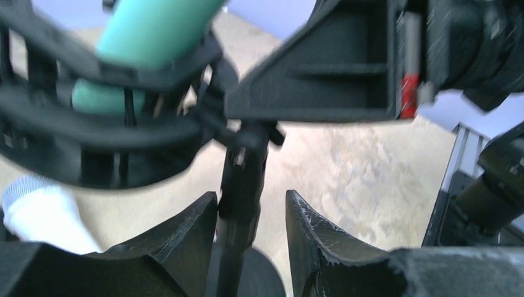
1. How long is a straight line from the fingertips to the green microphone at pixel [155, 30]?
I estimate 92 millimetres.
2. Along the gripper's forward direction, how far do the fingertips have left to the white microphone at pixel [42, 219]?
The white microphone at pixel [42, 219] is 20 millimetres ahead.
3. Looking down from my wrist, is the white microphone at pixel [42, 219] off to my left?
Yep.
